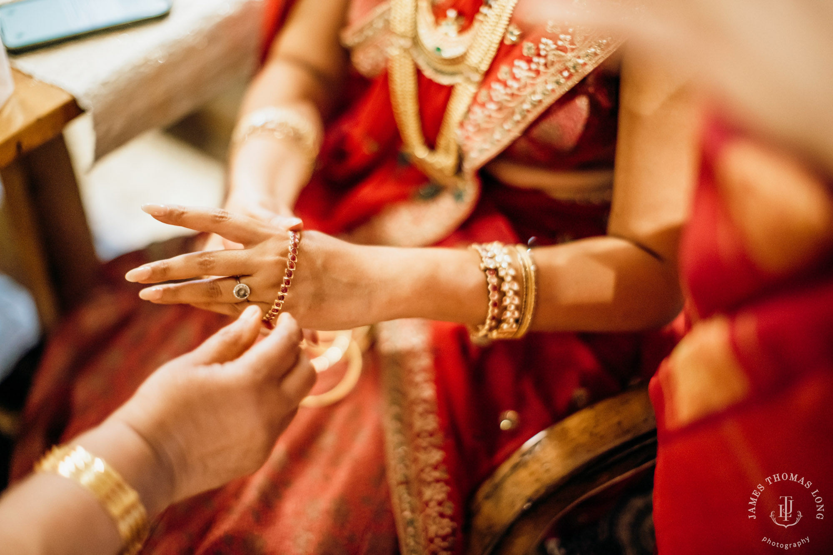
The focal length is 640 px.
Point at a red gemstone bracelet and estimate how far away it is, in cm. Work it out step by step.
Pixel: (285, 280)
Edge pixels: (269, 328), (299, 232)
Size in pixels = sqrt((299 - 269)^2 + (328 - 232)^2) = 101 px
Actual size ≈ 7.2 cm
Distance = focal length * actual size / size in pixels = 640 * 7.2 / 101 = 45.6 cm
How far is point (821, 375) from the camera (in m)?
0.325
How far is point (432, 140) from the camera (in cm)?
61.7
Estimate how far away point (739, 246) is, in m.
0.339
